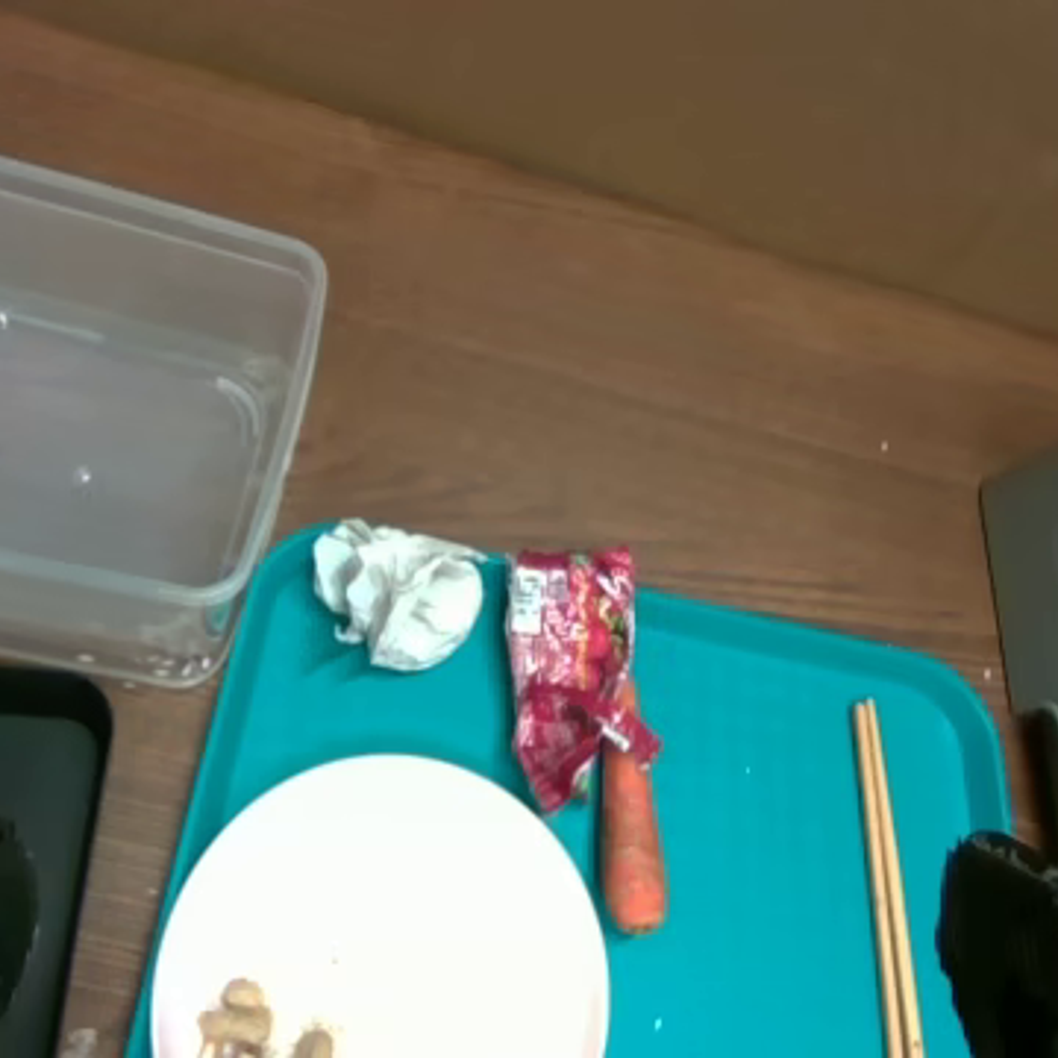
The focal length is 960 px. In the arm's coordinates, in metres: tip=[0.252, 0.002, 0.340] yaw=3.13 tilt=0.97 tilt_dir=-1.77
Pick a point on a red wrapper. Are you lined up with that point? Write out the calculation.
Red wrapper: at (568, 589)
Going straight down, the gripper lands at: (258, 990)
Gap right in the picture ≈ 0.128 m
Gap up in the picture ≈ 0.183 m
Picture right, in the arm's axes = (cos(yaw), sin(yaw)) = (cos(3.13), sin(3.13)) = (-1.000, 0.012)
Picture up, in the arm's axes = (-sin(yaw), cos(yaw)) = (-0.012, -1.000)
Move = gap right × picture right + gap up × picture up = 0.128 × (-1.000, 0.012) + 0.183 × (-0.012, -1.000) = (-0.130, -0.181) m
New position = tip + move = (0.252, 0.002) + (-0.130, -0.181) = (0.122, -0.179) m
Distance to move = √((-0.130)² + (-0.181)²) = 0.223 m
Lined up (within 0.02 m)? 0.223 ≥ 0.02, so no
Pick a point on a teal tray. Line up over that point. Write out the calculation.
Teal tray: at (753, 980)
Going straight down, the gripper lands at: (258, 990)
Gap right in the picture ≈ 0.226 m
Gap up in the picture ≈ 0.009 m
Picture right, in the arm's axes = (cos(yaw), sin(yaw)) = (cos(3.13), sin(3.13)) = (-1.000, 0.012)
Picture up, in the arm's axes = (-sin(yaw), cos(yaw)) = (-0.012, -1.000)
Move = gap right × picture right + gap up × picture up = 0.226 × (-1.000, 0.012) + 0.009 × (-0.012, -1.000) = (-0.226, -0.006) m
New position = tip + move = (0.252, 0.002) + (-0.226, -0.006) = (0.026, -0.004) m
Distance to move = √((-0.226)² + (-0.006)²) = 0.226 m
Lined up to begin with (within 0.02 m)? 0.226 ≥ 0.02, so no
